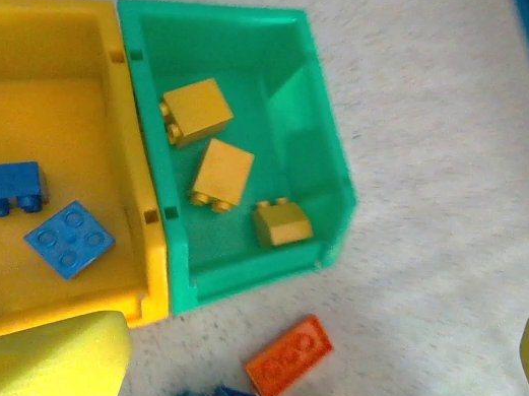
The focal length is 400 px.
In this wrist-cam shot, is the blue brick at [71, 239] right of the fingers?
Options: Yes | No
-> No
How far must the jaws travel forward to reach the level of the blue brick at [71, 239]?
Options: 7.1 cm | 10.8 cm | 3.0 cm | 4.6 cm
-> 10.8 cm
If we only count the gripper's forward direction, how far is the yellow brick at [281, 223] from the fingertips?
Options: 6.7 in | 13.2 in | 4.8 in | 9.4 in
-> 6.7 in
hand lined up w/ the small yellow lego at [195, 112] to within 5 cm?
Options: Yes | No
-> No
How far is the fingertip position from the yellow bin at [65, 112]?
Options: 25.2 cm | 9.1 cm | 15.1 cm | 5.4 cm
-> 25.2 cm
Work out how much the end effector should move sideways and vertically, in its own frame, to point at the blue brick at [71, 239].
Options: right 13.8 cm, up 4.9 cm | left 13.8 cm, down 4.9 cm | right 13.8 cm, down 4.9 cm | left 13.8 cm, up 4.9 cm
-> left 13.8 cm, down 4.9 cm
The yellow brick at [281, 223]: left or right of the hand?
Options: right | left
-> left
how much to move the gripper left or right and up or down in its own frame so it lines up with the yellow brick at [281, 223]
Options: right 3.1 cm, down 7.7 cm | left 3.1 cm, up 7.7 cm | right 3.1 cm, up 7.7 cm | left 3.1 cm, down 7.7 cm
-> left 3.1 cm, down 7.7 cm
